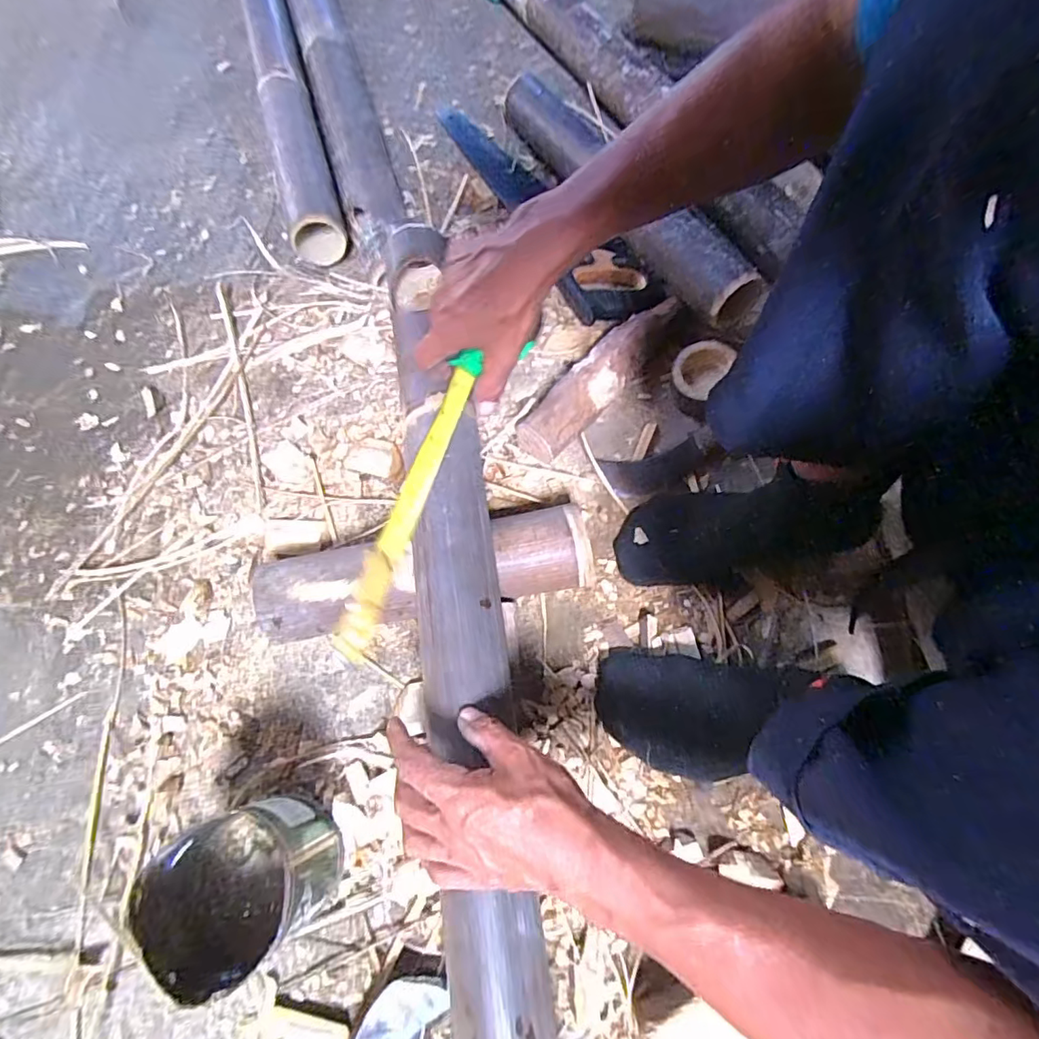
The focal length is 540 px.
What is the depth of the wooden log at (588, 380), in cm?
60.2
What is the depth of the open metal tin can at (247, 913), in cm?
39.6
